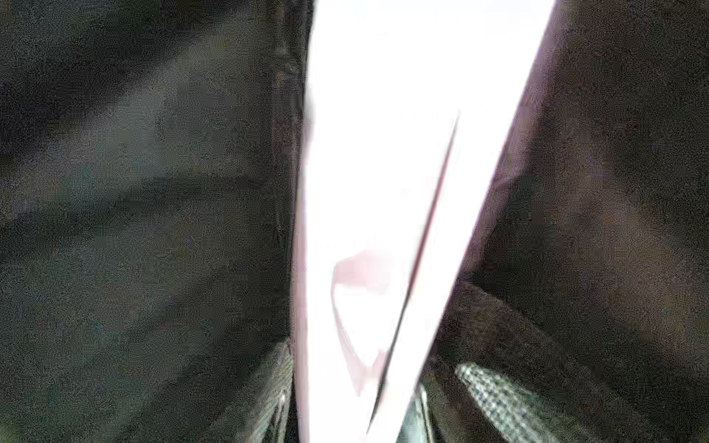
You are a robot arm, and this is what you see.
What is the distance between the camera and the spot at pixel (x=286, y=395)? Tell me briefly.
Estimated at 9.3 centimetres.
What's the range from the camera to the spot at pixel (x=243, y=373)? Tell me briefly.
That's 14.6 centimetres.
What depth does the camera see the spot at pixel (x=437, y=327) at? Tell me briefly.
The spot at pixel (x=437, y=327) sits about 8.1 centimetres away.
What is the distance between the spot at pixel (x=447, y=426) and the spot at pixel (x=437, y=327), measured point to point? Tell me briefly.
roughly 2.4 centimetres
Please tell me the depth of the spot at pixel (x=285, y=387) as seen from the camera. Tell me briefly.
I'd say 9.4 centimetres.
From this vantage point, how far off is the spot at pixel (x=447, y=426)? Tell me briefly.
That's 7.0 centimetres.
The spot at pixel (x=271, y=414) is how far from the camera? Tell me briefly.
About 8.3 centimetres from the camera.
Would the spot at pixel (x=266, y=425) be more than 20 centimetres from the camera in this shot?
no
